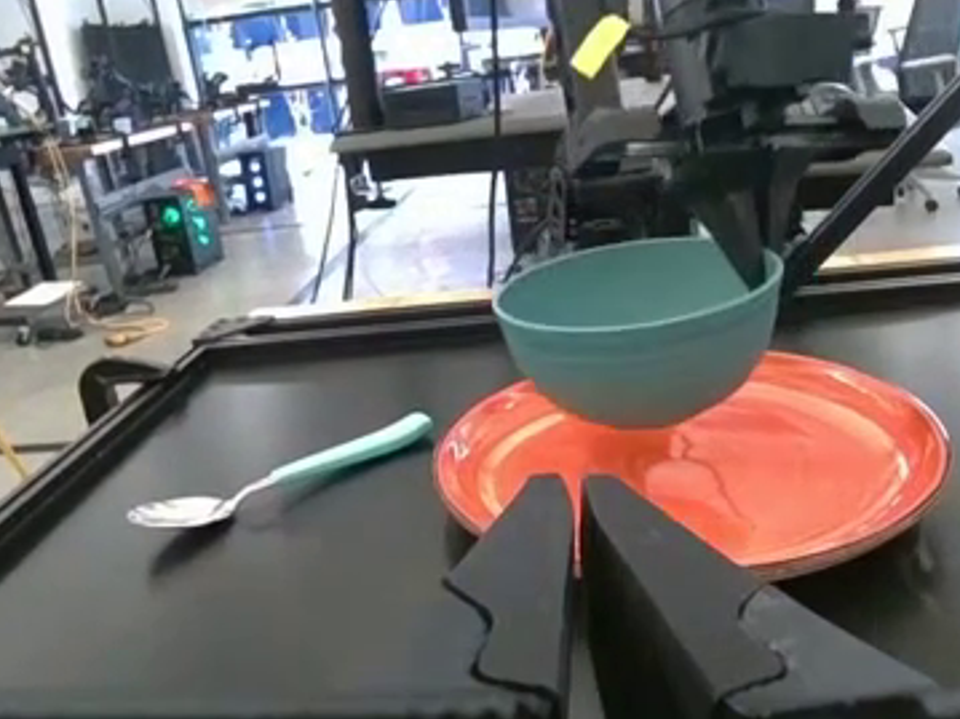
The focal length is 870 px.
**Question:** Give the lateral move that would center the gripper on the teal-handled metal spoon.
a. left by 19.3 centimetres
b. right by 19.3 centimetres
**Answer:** a.

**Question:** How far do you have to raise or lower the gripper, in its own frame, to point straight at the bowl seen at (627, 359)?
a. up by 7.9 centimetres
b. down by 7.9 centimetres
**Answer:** b.

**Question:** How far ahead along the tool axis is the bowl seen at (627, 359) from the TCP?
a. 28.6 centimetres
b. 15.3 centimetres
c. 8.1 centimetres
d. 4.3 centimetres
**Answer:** a.

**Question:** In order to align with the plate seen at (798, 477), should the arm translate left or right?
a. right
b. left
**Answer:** a.

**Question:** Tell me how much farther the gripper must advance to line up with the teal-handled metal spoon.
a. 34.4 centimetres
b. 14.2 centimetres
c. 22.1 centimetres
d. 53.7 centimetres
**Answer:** a.

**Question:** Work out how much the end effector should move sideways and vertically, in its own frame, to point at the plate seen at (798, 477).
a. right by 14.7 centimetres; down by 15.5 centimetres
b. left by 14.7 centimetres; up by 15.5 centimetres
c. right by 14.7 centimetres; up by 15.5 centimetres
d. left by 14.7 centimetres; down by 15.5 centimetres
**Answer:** a.

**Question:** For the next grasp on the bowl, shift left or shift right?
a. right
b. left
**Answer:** a.

